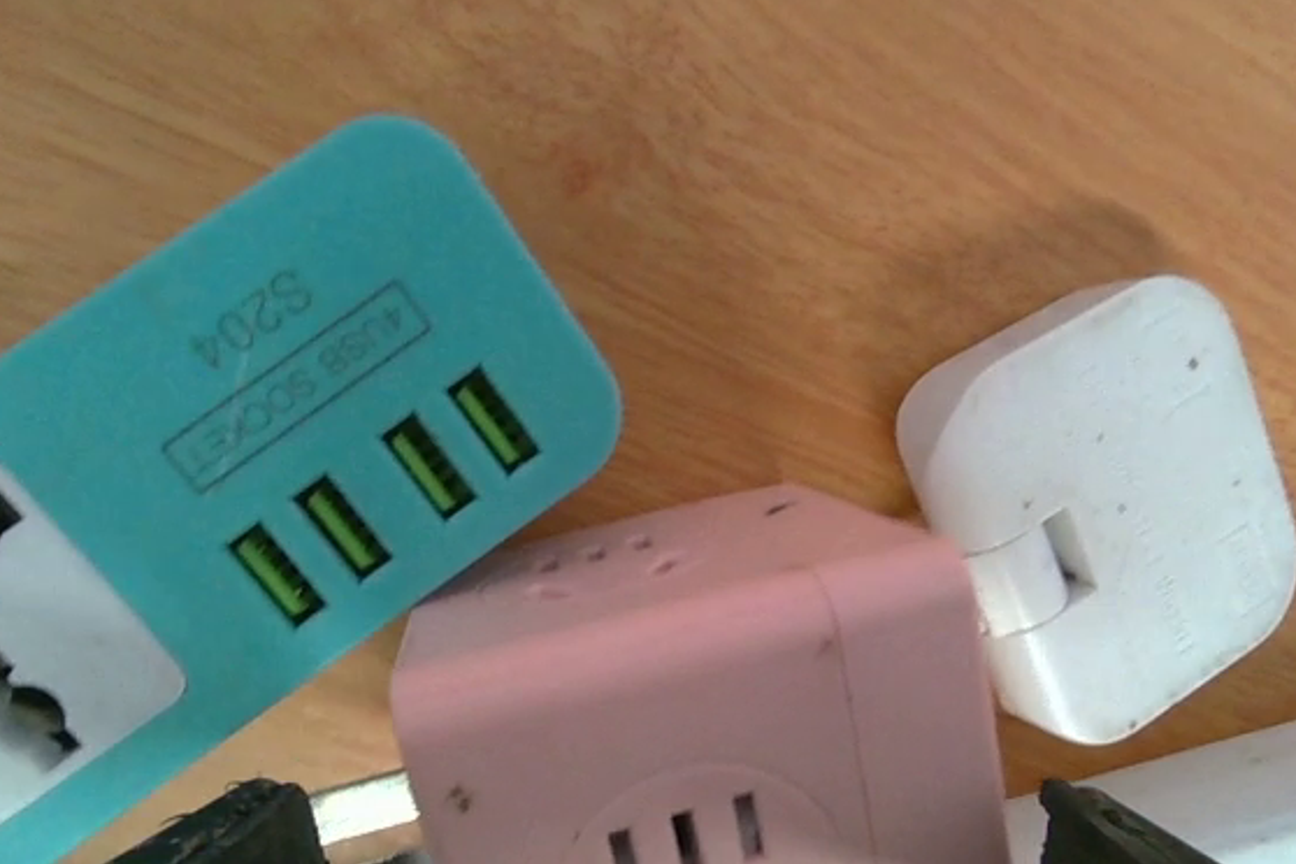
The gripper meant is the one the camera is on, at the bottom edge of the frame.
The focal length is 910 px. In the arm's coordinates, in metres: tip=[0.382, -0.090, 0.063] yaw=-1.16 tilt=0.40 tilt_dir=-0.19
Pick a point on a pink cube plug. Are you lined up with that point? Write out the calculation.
Pink cube plug: pixel (707, 776)
Where the gripper would land: (669, 835)
Error right in the picture ≈ 0.002 m
Error up in the picture ≈ 0.010 m
Picture right, in the arm's axes = (cos(yaw), sin(yaw)) = (cos(-1.16), sin(-1.16)) = (0.399, -0.917)
Picture up, in the arm's axes = (-sin(yaw), cos(yaw)) = (0.917, 0.399)
Move = error right × picture right + error up × picture up = 0.002 × (0.399, -0.917) + 0.010 × (0.917, 0.399) = (0.010, 0.002) m
Goal = tip + move = (0.382, -0.090) + (0.010, 0.002) = (0.392, -0.088) m
Length of the move = √(0.010² + 0.002²) = 0.010 m
Lined up (within 0.02 m)? 0.010 < 0.02, so yes
